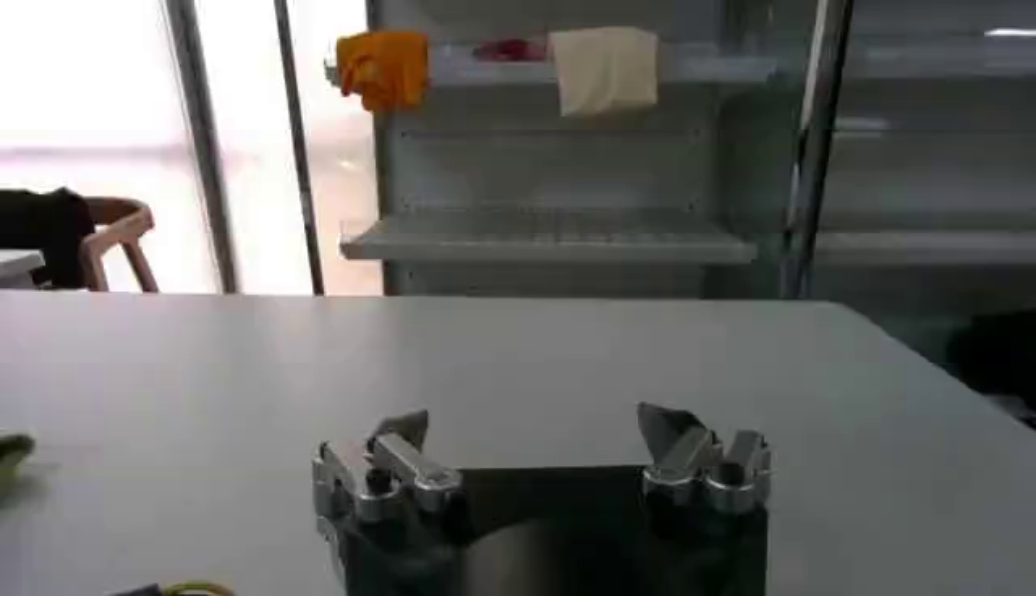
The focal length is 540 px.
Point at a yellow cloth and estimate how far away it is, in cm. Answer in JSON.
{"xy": [382, 57], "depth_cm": 105.2}
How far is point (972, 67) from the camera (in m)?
1.014
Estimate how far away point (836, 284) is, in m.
1.444
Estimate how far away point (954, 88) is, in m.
1.329
